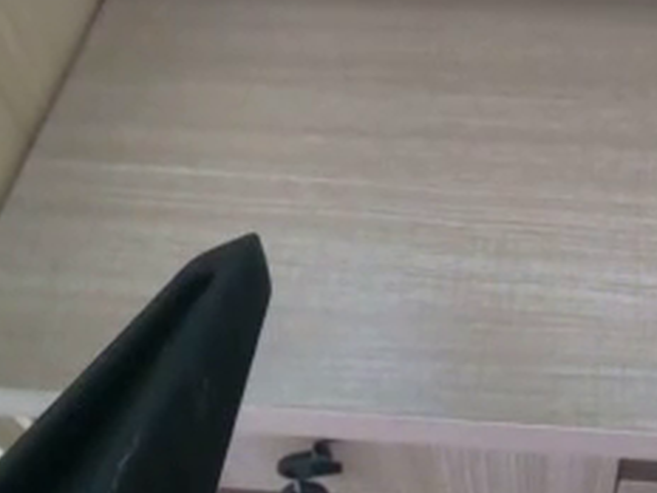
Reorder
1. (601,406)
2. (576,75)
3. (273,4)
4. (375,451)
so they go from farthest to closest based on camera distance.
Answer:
(273,4) → (576,75) → (375,451) → (601,406)

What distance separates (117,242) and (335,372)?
0.130m

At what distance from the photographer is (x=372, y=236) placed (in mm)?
454

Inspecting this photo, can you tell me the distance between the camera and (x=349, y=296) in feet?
1.431

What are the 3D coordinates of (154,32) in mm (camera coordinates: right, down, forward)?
(-92, -118, 563)

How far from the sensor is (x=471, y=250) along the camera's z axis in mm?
440

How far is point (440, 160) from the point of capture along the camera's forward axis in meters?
0.477

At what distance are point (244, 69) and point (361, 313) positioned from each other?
0.173 meters

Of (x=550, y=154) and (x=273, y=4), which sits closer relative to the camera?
(x=550, y=154)

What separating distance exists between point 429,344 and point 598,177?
12.6cm

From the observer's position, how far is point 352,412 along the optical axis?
0.401 metres

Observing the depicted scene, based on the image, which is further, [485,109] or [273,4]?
[273,4]

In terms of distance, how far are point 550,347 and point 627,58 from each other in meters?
0.189

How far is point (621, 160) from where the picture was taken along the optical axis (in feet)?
1.507

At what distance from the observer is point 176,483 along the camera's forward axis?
104 millimetres

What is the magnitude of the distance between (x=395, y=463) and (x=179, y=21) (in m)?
0.277

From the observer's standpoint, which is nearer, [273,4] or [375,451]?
[375,451]

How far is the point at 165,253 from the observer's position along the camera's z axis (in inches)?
18.40

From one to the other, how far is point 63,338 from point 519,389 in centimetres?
20.3

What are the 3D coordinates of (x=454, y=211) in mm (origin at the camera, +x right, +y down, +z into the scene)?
(62, -17, 455)

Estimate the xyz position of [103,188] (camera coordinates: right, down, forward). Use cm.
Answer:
(-10.5, -2.7, 49.7)

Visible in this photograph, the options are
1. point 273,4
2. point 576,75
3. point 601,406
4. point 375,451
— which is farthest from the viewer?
point 273,4

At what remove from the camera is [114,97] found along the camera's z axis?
1.756 feet
